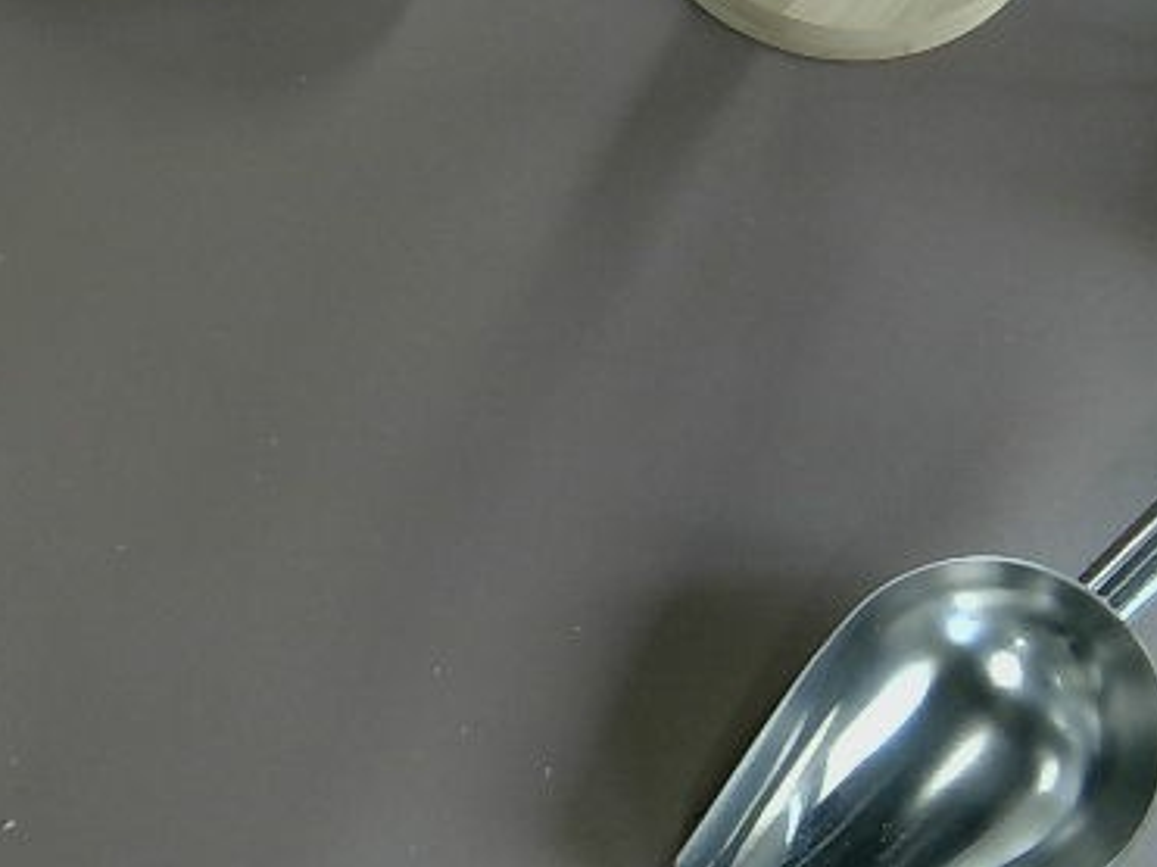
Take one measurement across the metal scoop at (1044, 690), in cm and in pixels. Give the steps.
Physical size ≈ 8.6 cm
Endpoints: (923, 569), (1152, 798)
Apparent size = √((1152 - 923)² + (798 - 569)²) = 324 px
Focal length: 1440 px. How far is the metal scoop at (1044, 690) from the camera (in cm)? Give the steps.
Depth = focal length · physical size / apparent size = 1440 · 8.6 / 324 = 38.2 cm
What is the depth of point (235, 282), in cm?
43.7
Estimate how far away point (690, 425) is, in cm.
44.1
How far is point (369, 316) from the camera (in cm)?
43.9
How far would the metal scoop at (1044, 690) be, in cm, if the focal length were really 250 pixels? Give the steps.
Depth = focal length · physical size / apparent size = 250 · 8.6 / 324 = 6.6 cm
